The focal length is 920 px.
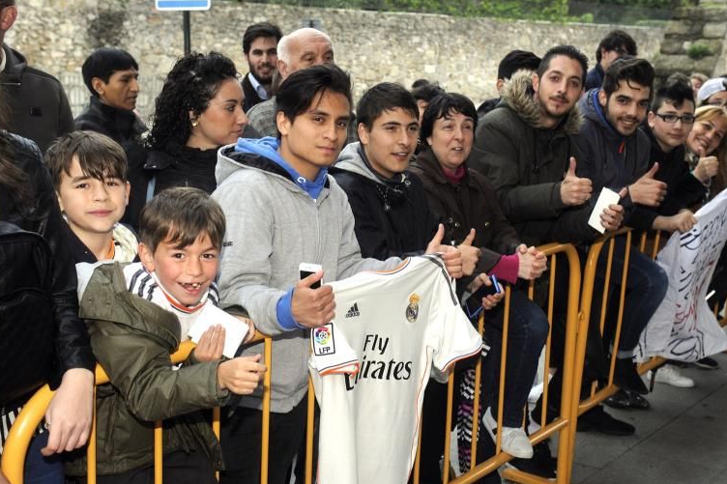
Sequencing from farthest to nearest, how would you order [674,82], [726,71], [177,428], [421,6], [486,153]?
[421,6] → [726,71] → [674,82] → [486,153] → [177,428]

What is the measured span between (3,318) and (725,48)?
21.0 m

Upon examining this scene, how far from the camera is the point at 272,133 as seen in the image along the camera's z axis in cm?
515

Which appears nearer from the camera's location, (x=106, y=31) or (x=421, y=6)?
(x=106, y=31)

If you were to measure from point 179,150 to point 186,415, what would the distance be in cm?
156

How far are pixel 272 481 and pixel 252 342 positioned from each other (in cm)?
62

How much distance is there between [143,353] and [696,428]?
4150 mm

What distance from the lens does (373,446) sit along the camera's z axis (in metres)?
3.23

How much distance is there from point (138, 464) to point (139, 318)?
0.43m

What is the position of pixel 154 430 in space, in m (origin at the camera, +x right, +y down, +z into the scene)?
(-0.59, 0.53, 2.58)

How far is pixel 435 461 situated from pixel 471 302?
72 cm

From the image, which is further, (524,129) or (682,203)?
(682,203)

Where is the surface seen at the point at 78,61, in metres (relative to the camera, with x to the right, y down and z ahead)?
(-7.25, -4.60, 23.70)

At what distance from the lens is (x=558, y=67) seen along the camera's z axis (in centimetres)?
485

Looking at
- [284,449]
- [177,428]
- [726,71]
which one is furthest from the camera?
[726,71]

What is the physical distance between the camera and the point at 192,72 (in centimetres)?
396

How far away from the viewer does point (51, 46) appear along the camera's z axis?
23.3 metres

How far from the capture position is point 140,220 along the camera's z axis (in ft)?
8.98

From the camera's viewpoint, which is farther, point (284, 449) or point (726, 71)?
point (726, 71)

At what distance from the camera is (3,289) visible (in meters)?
2.10

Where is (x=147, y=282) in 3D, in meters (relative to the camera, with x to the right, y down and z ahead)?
(-0.62, 0.12, 2.64)

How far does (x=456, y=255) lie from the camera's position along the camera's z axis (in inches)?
137

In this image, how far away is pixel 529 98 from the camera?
15.6 ft
